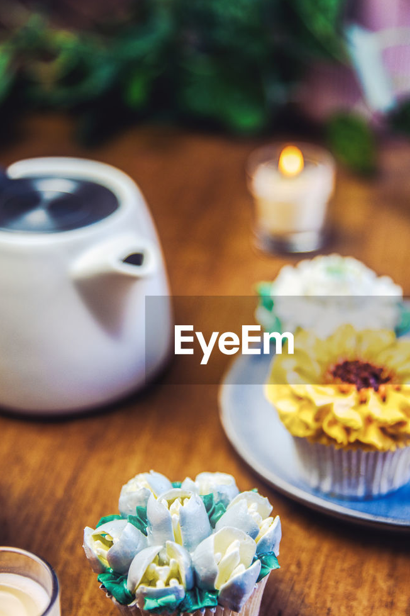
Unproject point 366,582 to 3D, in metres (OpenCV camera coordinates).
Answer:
(0.10, 0.17, 0.45)

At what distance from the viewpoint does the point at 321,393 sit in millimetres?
463

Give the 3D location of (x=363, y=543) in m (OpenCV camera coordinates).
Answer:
(0.10, 0.15, 0.47)

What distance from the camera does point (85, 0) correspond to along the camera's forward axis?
153 centimetres

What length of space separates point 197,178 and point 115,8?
606 millimetres

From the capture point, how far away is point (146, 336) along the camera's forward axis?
596 mm

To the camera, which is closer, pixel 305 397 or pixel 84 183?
pixel 305 397

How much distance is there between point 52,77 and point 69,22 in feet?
0.93

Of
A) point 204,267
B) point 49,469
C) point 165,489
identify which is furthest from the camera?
point 204,267

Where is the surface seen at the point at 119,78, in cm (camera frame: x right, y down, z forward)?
(-12, -33, 110)

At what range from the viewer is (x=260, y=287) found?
2.08ft

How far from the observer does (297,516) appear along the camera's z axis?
1.62ft

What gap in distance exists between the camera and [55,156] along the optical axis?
1033 mm

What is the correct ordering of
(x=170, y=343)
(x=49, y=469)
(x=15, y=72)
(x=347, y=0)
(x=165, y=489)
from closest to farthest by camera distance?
(x=165, y=489), (x=49, y=469), (x=170, y=343), (x=347, y=0), (x=15, y=72)

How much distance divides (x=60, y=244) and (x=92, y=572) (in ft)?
0.76

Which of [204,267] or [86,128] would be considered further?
[86,128]

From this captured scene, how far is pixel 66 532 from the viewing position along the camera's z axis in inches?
19.3

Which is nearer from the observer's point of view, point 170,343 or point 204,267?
point 170,343

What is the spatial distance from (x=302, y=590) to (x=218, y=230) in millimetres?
500

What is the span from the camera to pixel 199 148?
3.47 feet

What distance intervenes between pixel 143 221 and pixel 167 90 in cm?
57

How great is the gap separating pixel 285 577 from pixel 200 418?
168mm

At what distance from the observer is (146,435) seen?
572 mm
